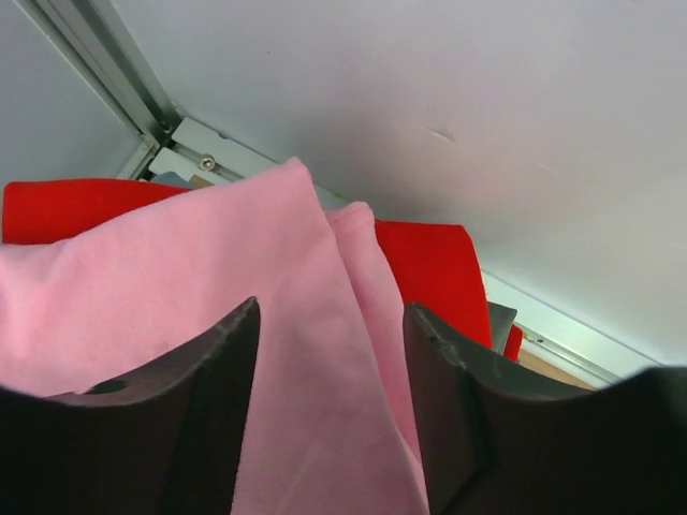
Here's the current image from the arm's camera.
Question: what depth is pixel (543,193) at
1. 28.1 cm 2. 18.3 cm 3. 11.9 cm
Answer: 2. 18.3 cm

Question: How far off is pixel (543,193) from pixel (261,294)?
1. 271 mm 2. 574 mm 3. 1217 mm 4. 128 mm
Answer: 4. 128 mm

